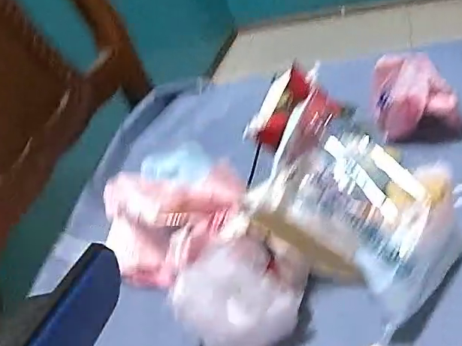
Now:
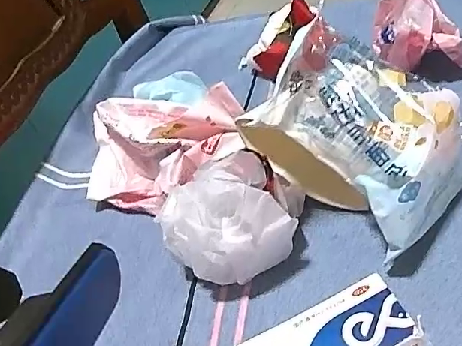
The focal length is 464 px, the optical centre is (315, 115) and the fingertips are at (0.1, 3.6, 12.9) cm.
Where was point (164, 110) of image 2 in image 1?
[170, 188]
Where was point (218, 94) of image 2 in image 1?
[221, 171]
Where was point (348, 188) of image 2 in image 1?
[347, 266]
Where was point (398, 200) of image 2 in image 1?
[394, 276]
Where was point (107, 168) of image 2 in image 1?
[120, 245]
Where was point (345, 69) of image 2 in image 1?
[339, 149]
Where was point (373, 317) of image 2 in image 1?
out of view
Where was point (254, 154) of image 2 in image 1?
[256, 236]
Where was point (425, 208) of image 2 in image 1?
[422, 280]
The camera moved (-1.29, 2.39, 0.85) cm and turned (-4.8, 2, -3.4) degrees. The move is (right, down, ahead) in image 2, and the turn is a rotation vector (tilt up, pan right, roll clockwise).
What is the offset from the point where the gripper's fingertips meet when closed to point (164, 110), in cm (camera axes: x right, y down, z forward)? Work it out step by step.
In image 1: (170, 188)
Lens distortion: too large to triangulate
Depth by eye ≈ 31.6 cm
Right of the camera ≈ -10.7 cm
Down from the camera ≈ -0.3 cm
Offset = (right, down, depth) - fingertips = (-10.7, -0.3, 31.6) - (0.1, 3.6, 12.9) = (-10.8, -3.9, 18.7) cm
Between the fingers? no
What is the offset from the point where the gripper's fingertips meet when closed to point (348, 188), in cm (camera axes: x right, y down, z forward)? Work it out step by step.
In image 1: (347, 266)
Lens distortion: too large to triangulate
Depth by eye ≈ 26.5 cm
Right of the camera = (x - centre x) * depth / focal length = (348 - 315) * 26.5 / 464 = 1.9 cm
Down from the camera = (y - centre y) * depth / focal length = (188 - 115) * 26.5 / 464 = 4.2 cm
Offset = (right, down, depth) - fingertips = (1.9, 4.2, 26.5) - (0.1, 3.6, 12.9) = (1.8, 0.6, 13.6) cm
Between the fingers? no
